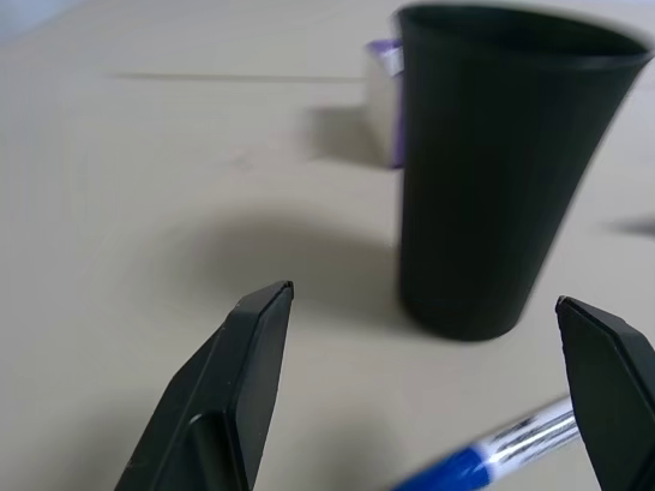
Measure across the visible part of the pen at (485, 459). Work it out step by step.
True size ≈ 1.4 cm
Opposite edges: (476, 441), (496, 479)
Size in pixels = √((496 − 476)² + (479 − 441)²) = 43 px
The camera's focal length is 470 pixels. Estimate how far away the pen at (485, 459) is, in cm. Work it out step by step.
Distance = focal length × true size ÷ size in pixels = 470 × 1.4 ÷ 43 = 15.3 cm
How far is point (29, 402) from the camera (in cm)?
18.2
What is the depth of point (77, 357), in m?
0.20
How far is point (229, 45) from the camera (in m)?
0.52
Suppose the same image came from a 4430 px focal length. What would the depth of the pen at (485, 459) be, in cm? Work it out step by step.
Distance = focal length × true size ÷ size in pixels = 4430 × 1.4 ÷ 43 = 144.2 cm
